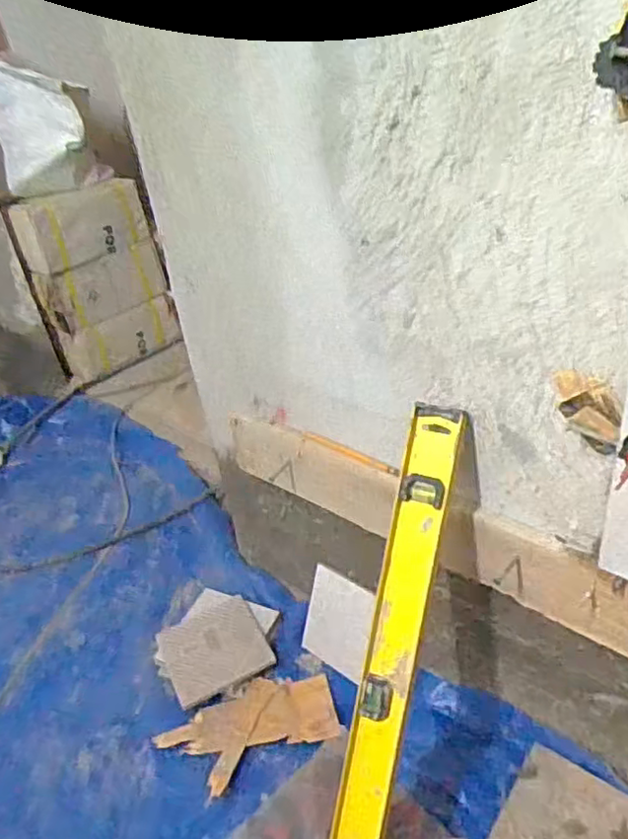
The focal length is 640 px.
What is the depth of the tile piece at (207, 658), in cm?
100.5
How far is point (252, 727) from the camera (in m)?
0.90
